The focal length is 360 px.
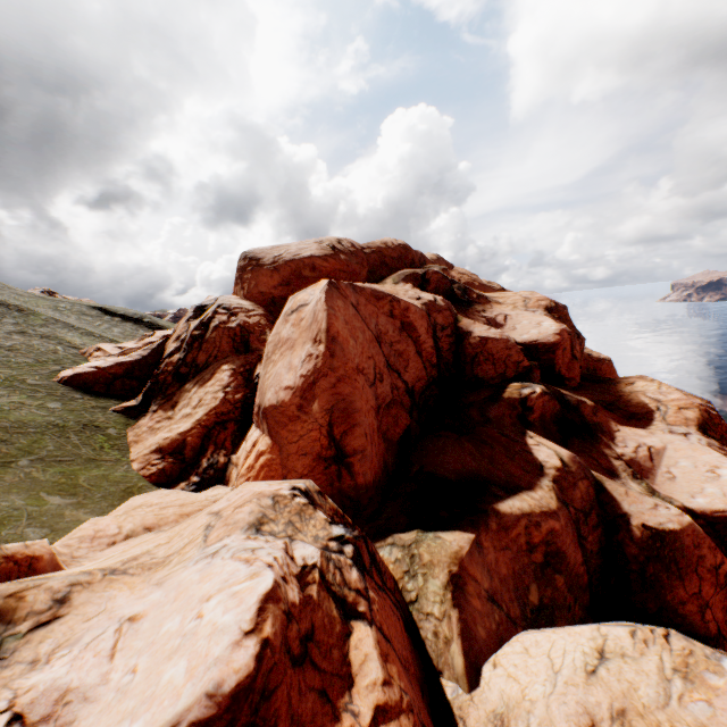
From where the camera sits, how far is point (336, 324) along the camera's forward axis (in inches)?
752

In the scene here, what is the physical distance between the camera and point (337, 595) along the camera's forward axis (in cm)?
858

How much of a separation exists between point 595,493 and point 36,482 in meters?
31.0

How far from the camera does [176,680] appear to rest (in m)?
5.66

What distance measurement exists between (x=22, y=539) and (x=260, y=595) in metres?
15.9

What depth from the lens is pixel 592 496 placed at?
65.8ft

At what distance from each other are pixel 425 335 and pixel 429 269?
10266 mm

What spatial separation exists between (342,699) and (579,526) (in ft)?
54.8

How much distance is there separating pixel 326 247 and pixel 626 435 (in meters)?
28.9

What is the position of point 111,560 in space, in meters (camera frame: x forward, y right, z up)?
(11.01, -7.62, -5.97)

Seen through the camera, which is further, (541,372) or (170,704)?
(541,372)

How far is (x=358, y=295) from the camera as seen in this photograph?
23.4m

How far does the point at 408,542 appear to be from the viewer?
13.5 meters

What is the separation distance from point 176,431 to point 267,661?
2280cm

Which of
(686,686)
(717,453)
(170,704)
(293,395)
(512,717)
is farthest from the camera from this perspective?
(717,453)

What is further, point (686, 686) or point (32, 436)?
point (32, 436)

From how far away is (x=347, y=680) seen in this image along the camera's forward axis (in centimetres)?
708

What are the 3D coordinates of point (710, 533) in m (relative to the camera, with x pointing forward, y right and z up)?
(20.34, 19.42, -9.50)

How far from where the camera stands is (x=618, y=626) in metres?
9.23

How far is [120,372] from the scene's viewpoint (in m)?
34.0

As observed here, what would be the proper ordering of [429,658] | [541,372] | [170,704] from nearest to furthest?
1. [170,704]
2. [429,658]
3. [541,372]

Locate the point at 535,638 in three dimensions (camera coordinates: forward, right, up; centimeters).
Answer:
(994, 470, -753)

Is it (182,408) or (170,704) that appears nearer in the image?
(170,704)
